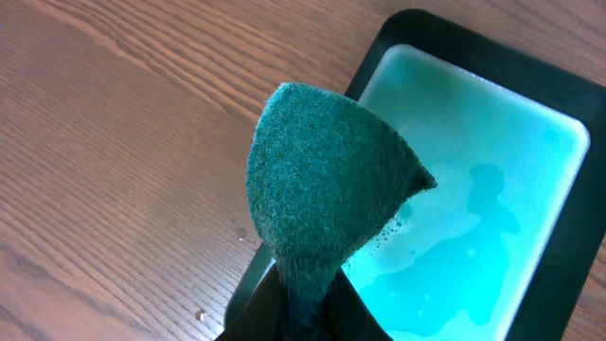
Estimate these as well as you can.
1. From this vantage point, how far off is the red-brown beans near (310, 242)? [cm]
can't see any red-brown beans
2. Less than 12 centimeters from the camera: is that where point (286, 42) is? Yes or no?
no
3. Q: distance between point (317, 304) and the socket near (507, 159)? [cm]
socket not found
